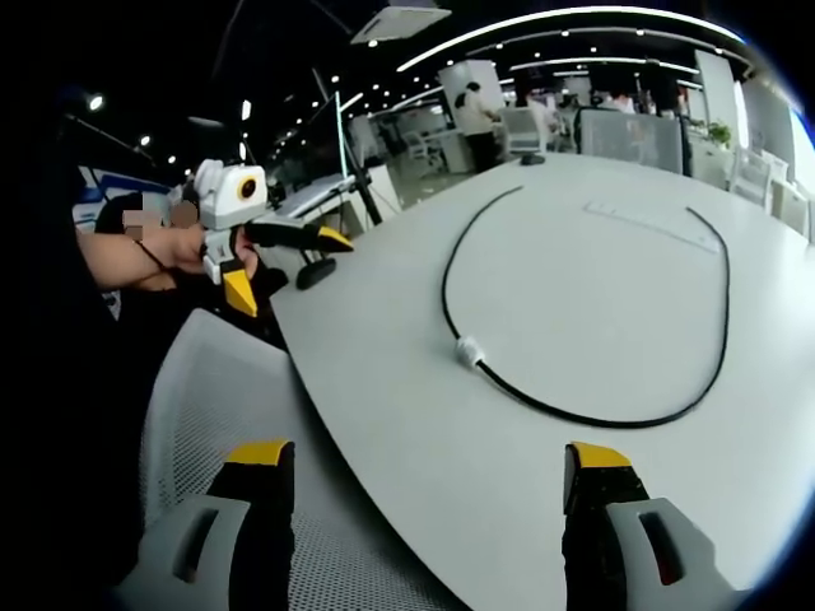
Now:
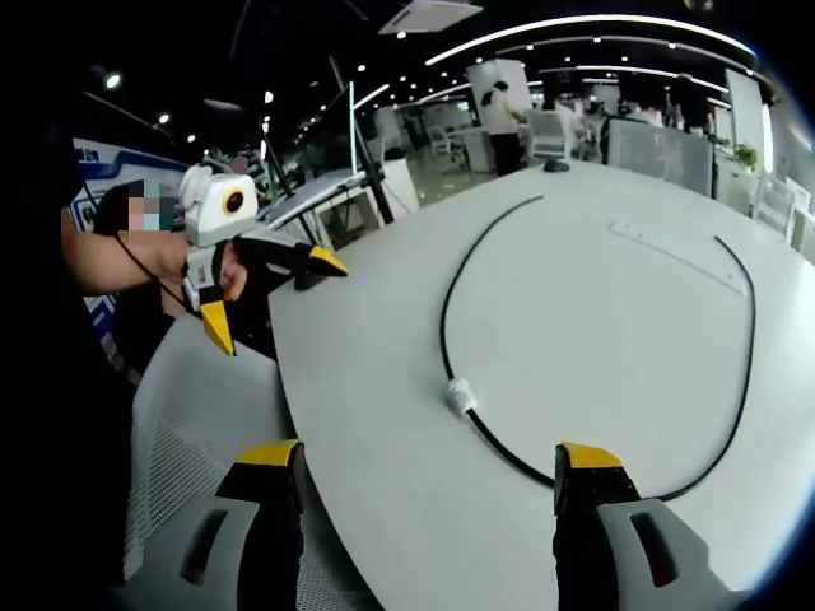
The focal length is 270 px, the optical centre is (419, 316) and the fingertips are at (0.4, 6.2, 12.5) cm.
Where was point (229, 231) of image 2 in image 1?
[243, 215]
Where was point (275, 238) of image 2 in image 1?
[284, 222]
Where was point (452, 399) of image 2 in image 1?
[462, 355]
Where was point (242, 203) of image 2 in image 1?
[255, 189]
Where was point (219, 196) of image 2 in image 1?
[234, 183]
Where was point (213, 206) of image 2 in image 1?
[229, 193]
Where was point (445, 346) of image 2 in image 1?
[448, 313]
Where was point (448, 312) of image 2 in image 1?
[448, 286]
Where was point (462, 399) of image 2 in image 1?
[471, 352]
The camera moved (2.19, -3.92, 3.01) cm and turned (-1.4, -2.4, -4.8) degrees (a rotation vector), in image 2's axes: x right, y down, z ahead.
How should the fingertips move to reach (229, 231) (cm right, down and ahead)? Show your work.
Same point in image 1: (243, 215)
Lens distortion: too large to triangulate
Depth: about 21.2 cm
Right of the camera: about -19.1 cm
Down from the camera: about -8.7 cm
Offset = (right, down, depth) - fingertips = (-19.1, -8.7, 21.2) - (0.4, 6.2, 12.5) = (-19.5, -14.9, 8.7) cm
Is that point where the fingertips would close? no
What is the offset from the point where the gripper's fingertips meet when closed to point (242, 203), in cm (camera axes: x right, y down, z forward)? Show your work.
Same point in image 1: (255, 189)
Lens distortion: too large to triangulate
Depth: about 20.7 cm
Right of the camera: about -17.5 cm
Down from the camera: about -11.3 cm
Offset = (right, down, depth) - fingertips = (-17.5, -11.3, 20.7) - (0.4, 6.2, 12.5) = (-17.9, -17.5, 8.2) cm
Is that point where the fingertips would close? no
